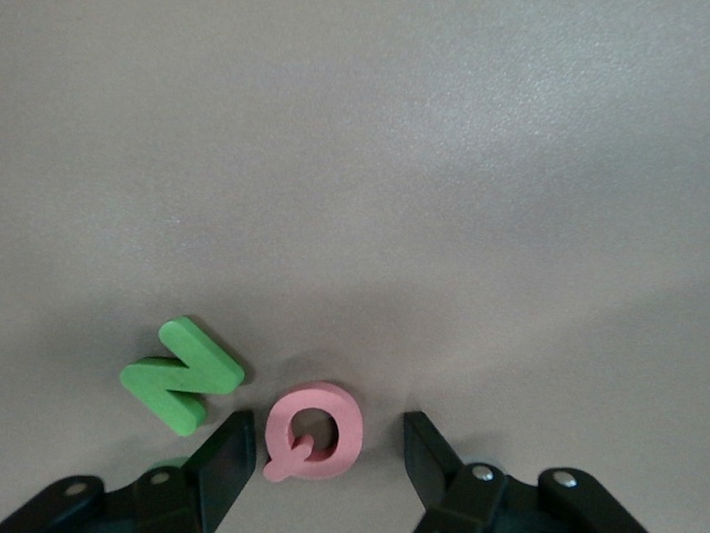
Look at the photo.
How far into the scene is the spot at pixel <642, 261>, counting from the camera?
It's 14.0 cm away.
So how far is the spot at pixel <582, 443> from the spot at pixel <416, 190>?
Looks like 10.5 cm.
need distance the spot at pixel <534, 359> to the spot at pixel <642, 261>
~4.8 cm
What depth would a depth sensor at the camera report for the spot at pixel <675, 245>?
About 13.9 cm.
